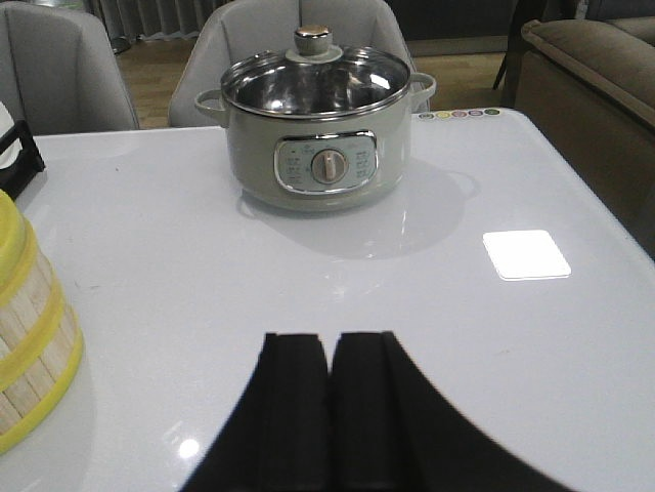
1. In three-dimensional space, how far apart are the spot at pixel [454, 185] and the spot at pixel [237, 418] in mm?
I'd say 638 mm.
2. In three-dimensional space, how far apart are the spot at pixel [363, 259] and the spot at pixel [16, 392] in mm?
I'd say 343 mm.
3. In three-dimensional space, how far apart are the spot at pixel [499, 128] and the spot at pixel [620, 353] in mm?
I'd say 452 mm.
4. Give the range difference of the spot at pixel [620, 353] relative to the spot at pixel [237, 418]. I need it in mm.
My estimate is 365 mm.
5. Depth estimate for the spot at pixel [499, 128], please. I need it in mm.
About 810 mm from the camera.
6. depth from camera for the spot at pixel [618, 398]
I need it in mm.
415 mm from the camera.
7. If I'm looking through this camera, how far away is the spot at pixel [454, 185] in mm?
Its depth is about 686 mm.
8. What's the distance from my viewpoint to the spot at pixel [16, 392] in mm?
395 mm, roughly.
